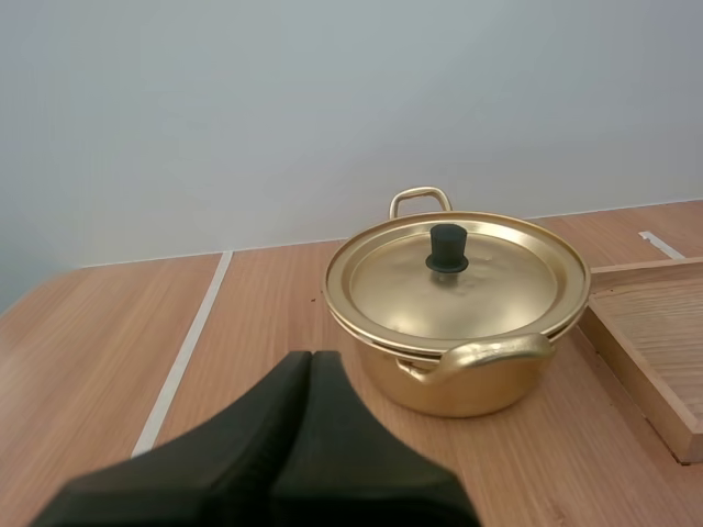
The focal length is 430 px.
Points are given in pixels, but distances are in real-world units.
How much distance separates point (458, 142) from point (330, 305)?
26.9cm

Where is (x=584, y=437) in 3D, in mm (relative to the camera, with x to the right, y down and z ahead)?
(132, 103, 248)

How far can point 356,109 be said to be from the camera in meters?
0.426

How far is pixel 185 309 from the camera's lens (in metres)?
0.407

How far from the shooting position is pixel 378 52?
1.311 feet

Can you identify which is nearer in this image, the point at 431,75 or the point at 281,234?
the point at 431,75

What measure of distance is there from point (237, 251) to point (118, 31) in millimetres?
242

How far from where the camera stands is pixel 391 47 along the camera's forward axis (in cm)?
39.8

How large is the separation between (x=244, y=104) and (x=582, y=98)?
1.114ft

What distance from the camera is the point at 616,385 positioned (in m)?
0.277

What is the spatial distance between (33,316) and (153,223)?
14.7cm

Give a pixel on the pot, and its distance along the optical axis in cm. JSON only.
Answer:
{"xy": [472, 384], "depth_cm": 23.3}

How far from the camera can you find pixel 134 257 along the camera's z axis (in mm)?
502

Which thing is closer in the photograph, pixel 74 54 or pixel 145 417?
pixel 145 417

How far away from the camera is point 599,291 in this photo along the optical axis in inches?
13.76

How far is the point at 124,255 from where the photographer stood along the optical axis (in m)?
0.500

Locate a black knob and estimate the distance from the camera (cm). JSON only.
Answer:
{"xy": [446, 247], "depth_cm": 26.7}

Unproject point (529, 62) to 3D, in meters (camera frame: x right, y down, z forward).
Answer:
(0.165, -0.194, 0.409)

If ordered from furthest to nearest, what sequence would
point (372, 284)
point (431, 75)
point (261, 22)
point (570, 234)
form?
point (570, 234) > point (431, 75) > point (261, 22) > point (372, 284)
